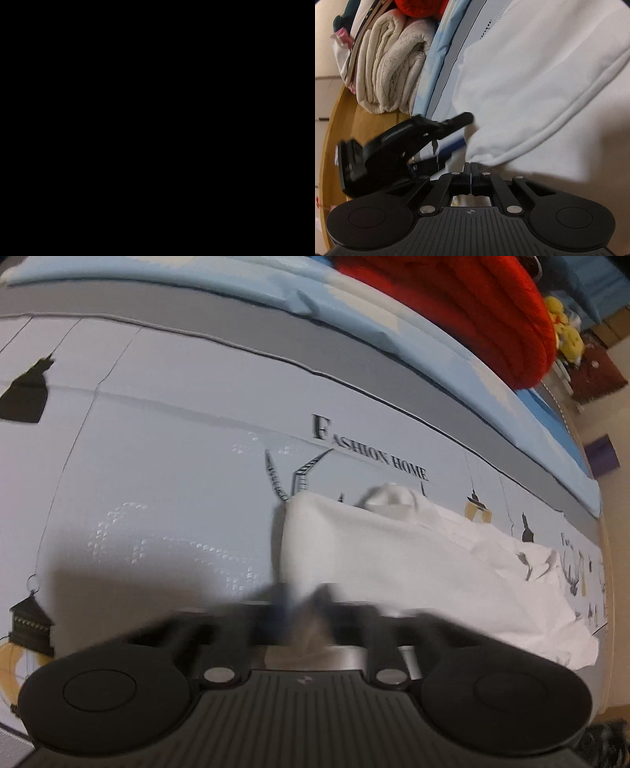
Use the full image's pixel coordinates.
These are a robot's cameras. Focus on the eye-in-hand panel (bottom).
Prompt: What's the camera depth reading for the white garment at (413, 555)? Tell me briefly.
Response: The white garment at (413, 555) has a depth from the camera of 7.0 inches.

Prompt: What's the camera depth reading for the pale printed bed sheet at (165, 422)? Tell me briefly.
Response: The pale printed bed sheet at (165, 422) has a depth from the camera of 6.7 inches.

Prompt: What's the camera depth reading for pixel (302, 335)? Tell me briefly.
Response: Pixel (302, 335) has a depth from the camera of 10.1 inches.

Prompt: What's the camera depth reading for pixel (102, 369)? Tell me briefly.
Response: Pixel (102, 369) has a depth from the camera of 6.1 inches.

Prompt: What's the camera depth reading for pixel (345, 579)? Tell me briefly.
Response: Pixel (345, 579) has a depth from the camera of 6.4 inches.

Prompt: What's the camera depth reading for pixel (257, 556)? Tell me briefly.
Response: Pixel (257, 556) has a depth from the camera of 6.8 inches.

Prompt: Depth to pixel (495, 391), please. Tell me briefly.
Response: Pixel (495, 391) appears at a camera distance of 17.1 inches.

